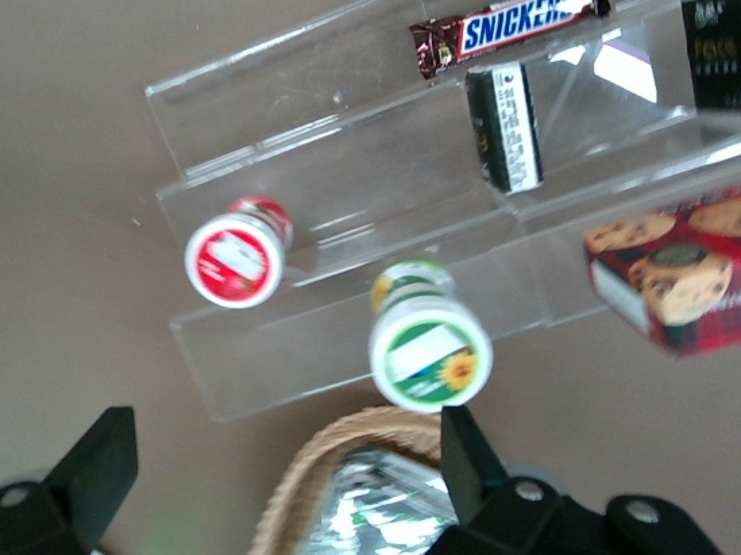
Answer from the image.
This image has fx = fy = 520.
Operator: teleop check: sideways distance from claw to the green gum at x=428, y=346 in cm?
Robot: 5.8 centimetres to the right
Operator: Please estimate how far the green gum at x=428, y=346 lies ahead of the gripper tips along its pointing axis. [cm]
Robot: about 8.8 centimetres
